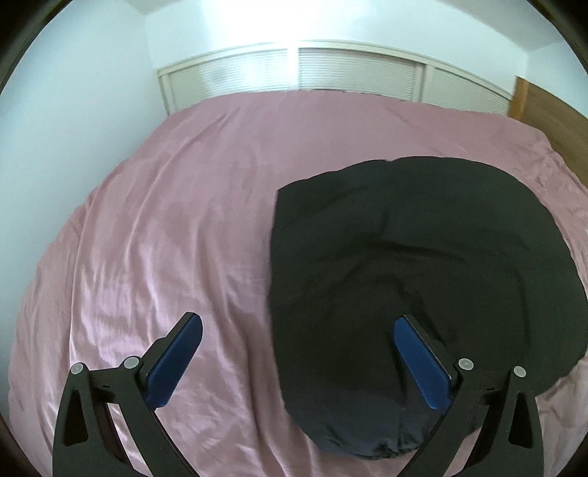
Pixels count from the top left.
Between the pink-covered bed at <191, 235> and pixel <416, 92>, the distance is 51.6 in.
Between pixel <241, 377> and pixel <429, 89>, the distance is 56.7 in.
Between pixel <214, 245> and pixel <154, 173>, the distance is 11.4 in.
